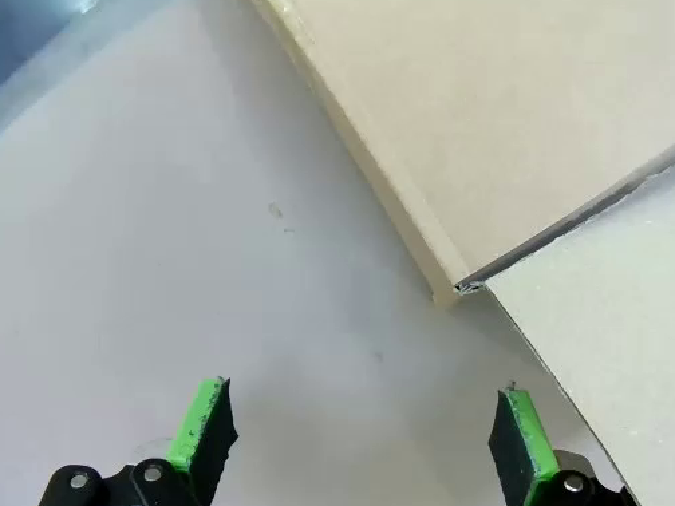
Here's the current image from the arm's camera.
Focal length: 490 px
distance camera to the box at (501,97) (m):
0.130
pixel (592,309) range from camera (m):
0.116
measured depth of pixel (115,454) (m):
0.249
